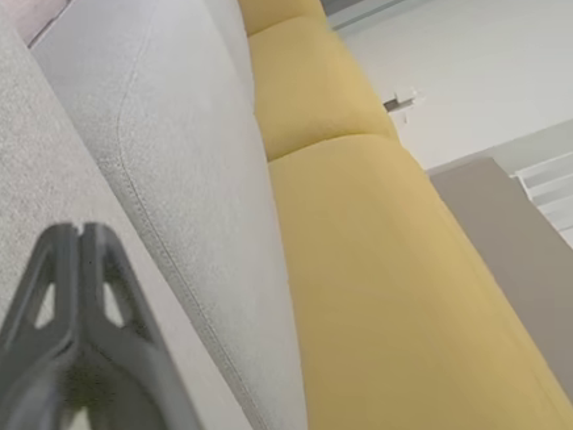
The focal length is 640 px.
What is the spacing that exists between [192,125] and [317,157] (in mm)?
930

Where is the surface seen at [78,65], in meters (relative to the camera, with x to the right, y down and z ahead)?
(-0.249, -0.186, 0.760)

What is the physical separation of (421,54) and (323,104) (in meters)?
1.032

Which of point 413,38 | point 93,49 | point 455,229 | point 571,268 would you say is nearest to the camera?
point 93,49

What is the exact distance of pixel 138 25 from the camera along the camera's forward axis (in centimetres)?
91.9

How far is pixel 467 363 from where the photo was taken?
1.036 meters

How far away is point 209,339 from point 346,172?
3.135 ft

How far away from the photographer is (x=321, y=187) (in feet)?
5.199

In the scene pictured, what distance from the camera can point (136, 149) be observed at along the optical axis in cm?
62.6

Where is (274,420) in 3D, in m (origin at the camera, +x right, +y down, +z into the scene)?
(-0.016, 0.236, 0.780)

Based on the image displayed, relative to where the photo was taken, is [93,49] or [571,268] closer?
[93,49]

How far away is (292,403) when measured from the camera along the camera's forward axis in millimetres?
843

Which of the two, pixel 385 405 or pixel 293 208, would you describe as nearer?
pixel 385 405

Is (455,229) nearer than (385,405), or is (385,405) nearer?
(385,405)

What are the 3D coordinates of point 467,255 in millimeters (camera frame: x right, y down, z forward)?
(306, 71, 1306)

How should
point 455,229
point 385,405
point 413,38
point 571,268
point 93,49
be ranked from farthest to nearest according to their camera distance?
point 413,38, point 571,268, point 455,229, point 385,405, point 93,49

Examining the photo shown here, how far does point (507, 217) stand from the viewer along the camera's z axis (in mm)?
1811

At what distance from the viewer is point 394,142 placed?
1769 mm

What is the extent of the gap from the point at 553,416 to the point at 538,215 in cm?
89.5

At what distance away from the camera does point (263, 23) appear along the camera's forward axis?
108.60 inches

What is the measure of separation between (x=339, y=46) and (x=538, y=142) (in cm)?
69.9

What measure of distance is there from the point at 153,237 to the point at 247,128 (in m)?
0.720

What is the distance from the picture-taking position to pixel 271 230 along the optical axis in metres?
1.159
